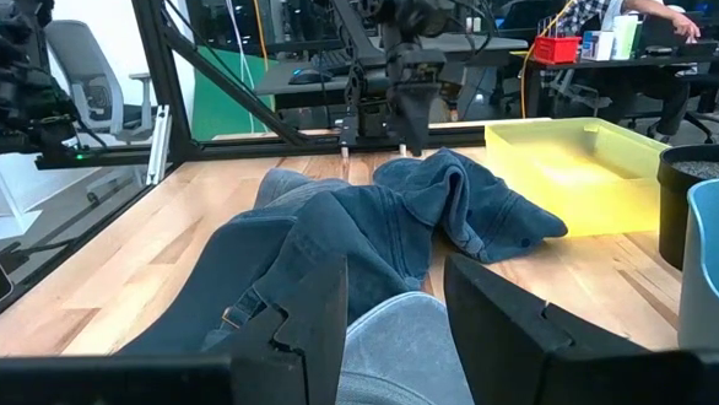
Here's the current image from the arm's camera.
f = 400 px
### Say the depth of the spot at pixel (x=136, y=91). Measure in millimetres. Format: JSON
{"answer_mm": 2885}

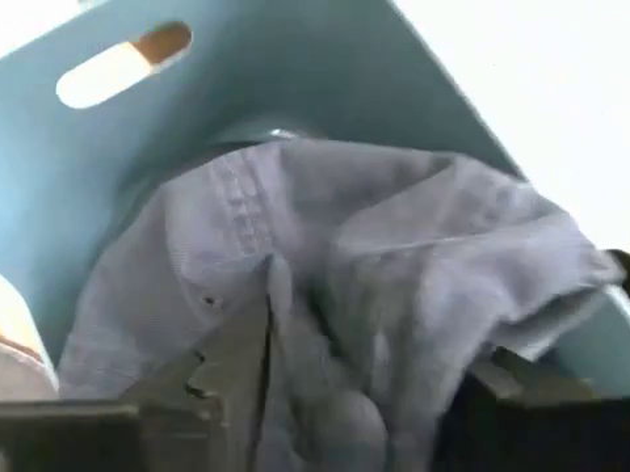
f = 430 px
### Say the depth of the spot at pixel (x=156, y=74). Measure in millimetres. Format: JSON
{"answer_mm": 185}

